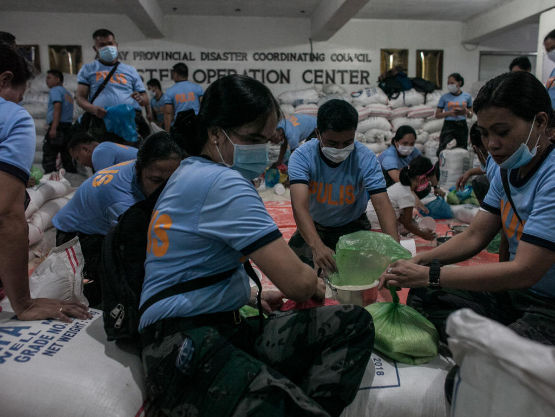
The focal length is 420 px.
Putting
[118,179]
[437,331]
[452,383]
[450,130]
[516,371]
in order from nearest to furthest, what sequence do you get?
[516,371] < [452,383] < [437,331] < [118,179] < [450,130]

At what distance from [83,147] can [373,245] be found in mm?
2554

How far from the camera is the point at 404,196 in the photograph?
3.44m

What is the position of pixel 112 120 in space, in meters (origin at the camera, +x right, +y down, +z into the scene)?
(-1.51, -0.81, 3.88)

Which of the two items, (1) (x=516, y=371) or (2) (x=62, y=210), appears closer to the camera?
(1) (x=516, y=371)

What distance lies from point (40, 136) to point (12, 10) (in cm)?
254

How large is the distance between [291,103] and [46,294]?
666 centimetres

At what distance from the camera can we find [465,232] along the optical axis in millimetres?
1636

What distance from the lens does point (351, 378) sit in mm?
1171

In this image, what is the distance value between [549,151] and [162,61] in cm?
809

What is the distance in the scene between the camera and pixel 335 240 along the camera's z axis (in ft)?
7.80

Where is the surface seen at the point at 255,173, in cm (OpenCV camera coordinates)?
(-7, -11, 131)

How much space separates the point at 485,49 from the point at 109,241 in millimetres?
9747

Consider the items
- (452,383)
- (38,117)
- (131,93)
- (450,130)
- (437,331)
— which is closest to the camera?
(452,383)

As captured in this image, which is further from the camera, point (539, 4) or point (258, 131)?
point (539, 4)

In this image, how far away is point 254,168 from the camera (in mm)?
1294

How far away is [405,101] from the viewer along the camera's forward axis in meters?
7.61

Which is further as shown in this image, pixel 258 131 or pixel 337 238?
pixel 337 238

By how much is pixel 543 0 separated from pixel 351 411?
7522 millimetres

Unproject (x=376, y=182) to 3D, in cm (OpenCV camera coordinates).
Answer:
(54, -14, 224)

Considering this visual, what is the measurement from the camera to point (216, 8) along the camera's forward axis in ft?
25.5

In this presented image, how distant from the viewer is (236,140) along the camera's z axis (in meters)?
1.22

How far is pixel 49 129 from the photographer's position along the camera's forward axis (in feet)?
18.8
